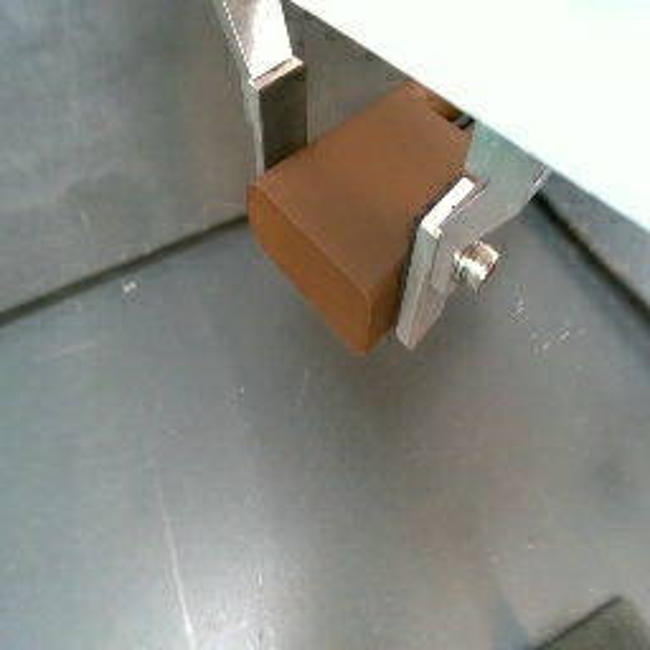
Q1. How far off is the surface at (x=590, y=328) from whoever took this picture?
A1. 0.212 metres

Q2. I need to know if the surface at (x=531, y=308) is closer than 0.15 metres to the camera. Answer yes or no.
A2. No

